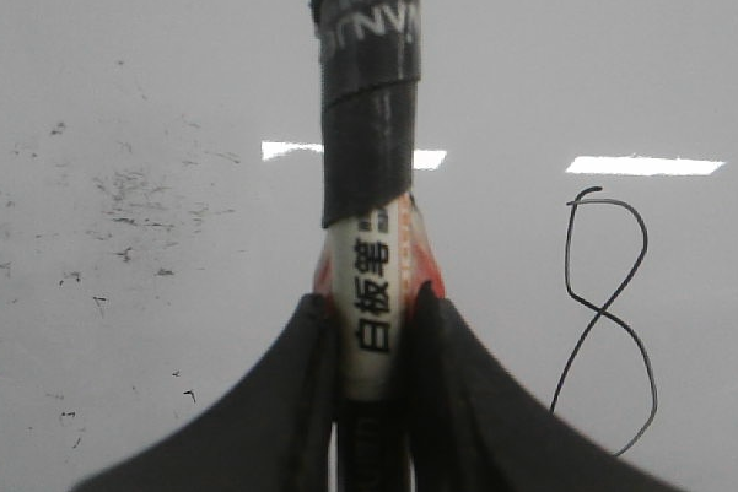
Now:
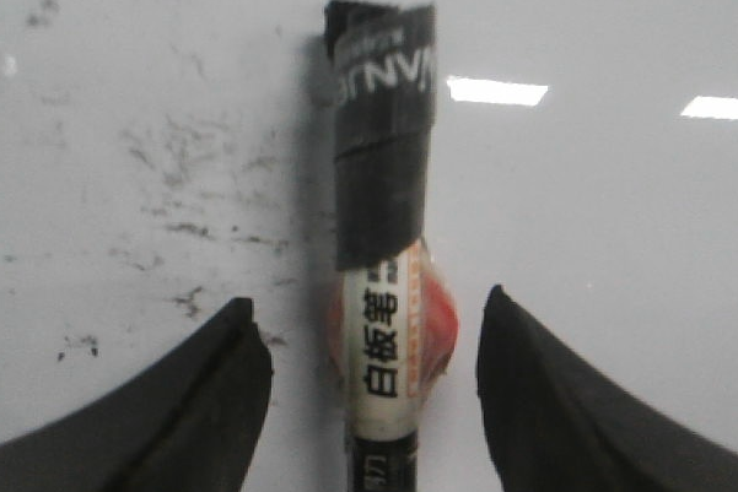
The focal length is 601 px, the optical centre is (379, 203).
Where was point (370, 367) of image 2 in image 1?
moved
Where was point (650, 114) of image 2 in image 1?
hidden
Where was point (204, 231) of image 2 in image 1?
[132, 221]
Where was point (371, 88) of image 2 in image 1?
moved
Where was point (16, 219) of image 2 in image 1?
[42, 218]
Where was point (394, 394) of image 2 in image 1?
moved
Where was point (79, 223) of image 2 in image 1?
[72, 219]
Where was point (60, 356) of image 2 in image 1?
[62, 283]
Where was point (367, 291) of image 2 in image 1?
moved
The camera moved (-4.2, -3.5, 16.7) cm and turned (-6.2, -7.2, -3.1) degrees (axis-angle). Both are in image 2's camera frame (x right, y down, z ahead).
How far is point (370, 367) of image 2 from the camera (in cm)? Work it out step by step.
Same point in image 1: it moved, so can't triangulate
Depth by eye: about 11.4 cm
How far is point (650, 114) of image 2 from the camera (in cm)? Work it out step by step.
Same point in image 1: hidden, so can't triangulate
Depth by eye: about 14.3 cm
